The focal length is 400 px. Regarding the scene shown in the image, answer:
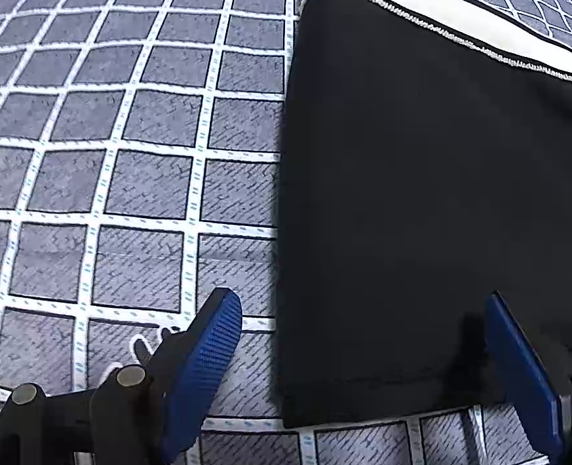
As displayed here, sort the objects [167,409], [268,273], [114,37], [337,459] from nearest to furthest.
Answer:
[167,409]
[337,459]
[268,273]
[114,37]

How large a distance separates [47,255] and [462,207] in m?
0.18

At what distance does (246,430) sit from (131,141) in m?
0.14

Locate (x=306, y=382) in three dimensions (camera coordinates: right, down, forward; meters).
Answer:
(0.006, 0.053, 0.135)

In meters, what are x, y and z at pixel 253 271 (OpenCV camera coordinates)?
(-0.013, 0.016, 0.164)

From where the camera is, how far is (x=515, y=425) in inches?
5.65

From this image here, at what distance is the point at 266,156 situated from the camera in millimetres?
190

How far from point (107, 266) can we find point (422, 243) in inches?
5.06

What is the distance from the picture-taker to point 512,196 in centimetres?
17.2

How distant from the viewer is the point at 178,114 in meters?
0.19

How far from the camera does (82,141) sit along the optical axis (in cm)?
18.0

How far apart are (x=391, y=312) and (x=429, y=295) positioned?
17 millimetres

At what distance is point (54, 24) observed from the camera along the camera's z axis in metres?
0.21

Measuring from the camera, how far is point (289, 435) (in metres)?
0.14

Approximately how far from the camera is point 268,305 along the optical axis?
0.16 m

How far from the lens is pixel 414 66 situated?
0.19 m

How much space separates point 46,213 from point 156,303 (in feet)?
0.22

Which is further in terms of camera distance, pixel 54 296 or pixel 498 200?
pixel 498 200

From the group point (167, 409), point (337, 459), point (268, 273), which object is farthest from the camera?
point (268, 273)

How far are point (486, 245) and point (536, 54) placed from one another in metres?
0.15

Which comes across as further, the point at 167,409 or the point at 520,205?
the point at 520,205

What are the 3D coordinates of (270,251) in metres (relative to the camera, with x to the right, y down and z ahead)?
(-0.006, 0.008, 0.168)

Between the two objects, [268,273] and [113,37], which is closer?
[268,273]
